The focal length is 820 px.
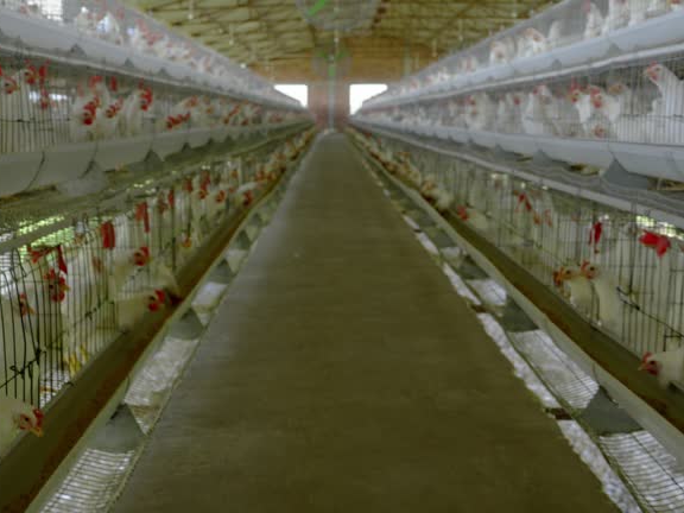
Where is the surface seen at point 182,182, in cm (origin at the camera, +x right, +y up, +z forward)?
(-104, 48, 532)

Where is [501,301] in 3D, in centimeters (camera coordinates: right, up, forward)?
(99, -28, 514)

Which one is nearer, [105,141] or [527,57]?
[105,141]

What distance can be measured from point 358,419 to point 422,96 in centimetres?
778

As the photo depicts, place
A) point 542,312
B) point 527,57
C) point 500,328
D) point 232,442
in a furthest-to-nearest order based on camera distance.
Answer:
point 527,57
point 500,328
point 542,312
point 232,442

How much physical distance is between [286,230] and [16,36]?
456 centimetres

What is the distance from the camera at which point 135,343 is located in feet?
10.2

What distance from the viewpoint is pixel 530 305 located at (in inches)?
143

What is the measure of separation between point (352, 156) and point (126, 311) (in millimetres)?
16613

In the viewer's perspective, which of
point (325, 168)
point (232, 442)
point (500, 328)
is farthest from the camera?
point (325, 168)

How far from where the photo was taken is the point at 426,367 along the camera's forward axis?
373cm

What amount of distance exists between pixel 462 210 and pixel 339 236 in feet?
4.66

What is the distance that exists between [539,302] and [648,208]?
109 centimetres

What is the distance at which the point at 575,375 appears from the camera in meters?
3.64

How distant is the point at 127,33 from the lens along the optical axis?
17.3 ft

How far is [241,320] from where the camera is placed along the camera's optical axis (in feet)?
14.9

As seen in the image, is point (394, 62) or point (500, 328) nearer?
point (500, 328)

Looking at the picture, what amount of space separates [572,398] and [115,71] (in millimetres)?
2473

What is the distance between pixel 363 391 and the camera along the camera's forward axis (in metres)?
3.39

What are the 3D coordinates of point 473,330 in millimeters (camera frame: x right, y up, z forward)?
(690, -391, 4360)

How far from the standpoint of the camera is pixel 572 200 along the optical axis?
4.09 meters

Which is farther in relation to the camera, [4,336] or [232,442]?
[232,442]

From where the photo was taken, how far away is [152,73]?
189 inches
